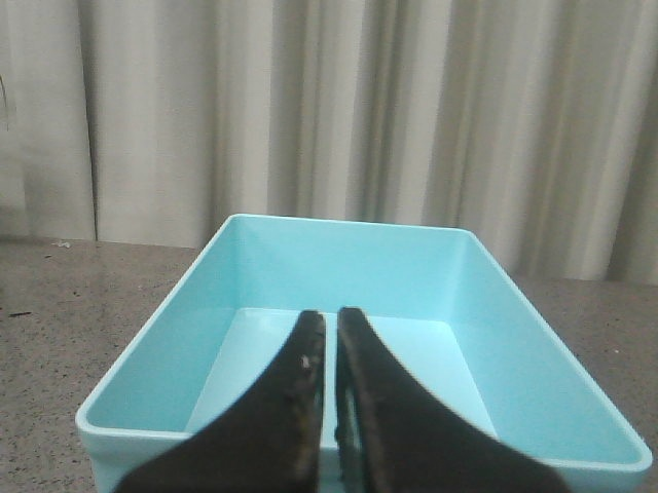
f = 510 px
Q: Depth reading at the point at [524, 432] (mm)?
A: 313
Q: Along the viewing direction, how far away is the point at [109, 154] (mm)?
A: 668
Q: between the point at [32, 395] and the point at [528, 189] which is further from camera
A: point at [528, 189]
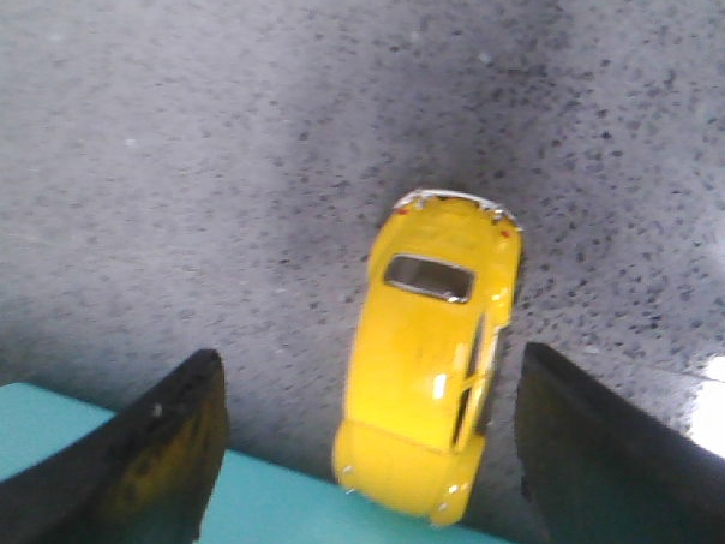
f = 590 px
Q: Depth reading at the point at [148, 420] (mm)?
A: 82
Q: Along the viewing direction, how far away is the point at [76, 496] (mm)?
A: 62
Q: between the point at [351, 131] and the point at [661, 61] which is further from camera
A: point at [351, 131]
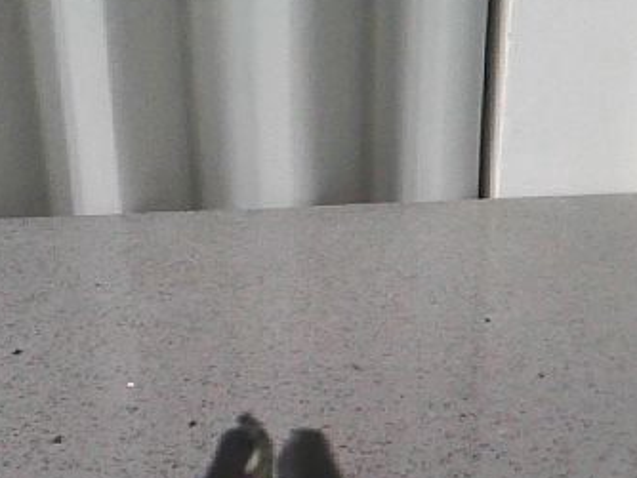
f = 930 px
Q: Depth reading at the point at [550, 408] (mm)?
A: 432
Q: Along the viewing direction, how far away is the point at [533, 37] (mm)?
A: 657
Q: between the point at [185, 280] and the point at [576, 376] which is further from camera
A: point at [185, 280]
